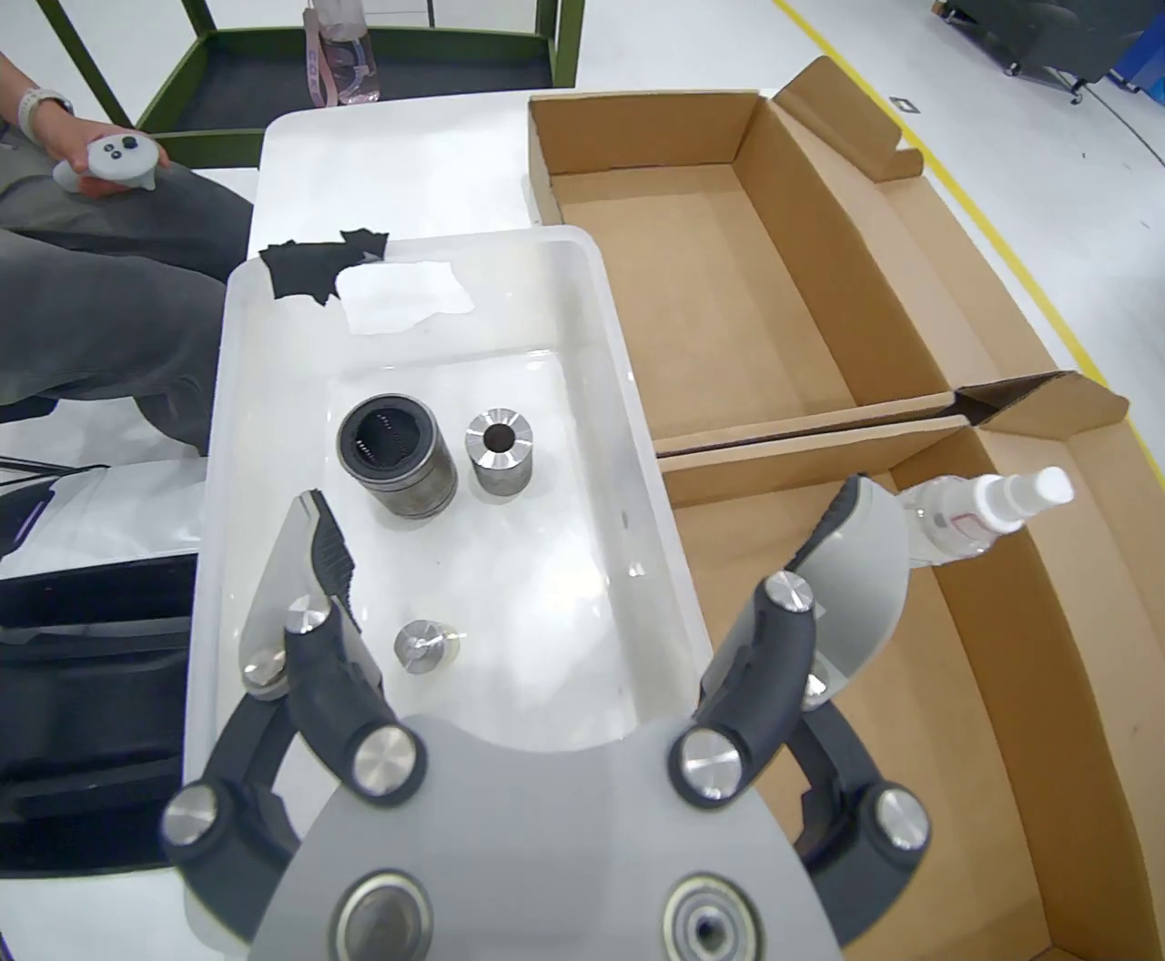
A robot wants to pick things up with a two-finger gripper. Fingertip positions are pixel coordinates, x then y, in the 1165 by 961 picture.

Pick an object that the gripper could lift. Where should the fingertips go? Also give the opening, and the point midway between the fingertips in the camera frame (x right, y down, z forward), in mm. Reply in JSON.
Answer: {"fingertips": [[500, 400], [501, 521]], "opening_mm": 82, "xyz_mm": [-42, -3, 272]}

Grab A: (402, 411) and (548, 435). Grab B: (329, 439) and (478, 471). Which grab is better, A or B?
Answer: B

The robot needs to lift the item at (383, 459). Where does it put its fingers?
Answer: [[342, 494], [457, 426]]

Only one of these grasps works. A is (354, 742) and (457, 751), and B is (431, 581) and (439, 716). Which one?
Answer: B

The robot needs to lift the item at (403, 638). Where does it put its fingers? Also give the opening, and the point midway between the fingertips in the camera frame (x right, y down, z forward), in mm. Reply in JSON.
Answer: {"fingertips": [[426, 692], [431, 602]], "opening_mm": 45, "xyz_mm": [-75, 98, 233]}

